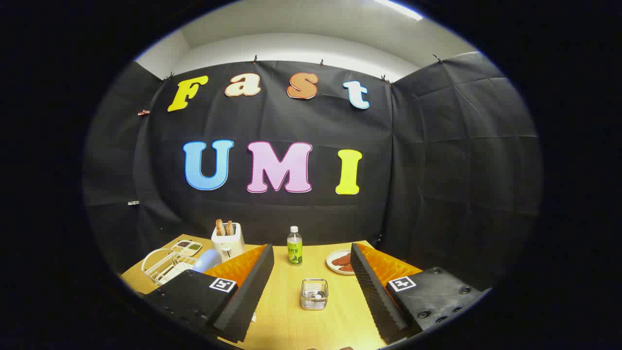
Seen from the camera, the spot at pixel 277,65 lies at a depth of 76.2 cm.
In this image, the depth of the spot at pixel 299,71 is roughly 80.5 cm.
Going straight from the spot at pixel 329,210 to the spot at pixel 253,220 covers 43.0 cm.
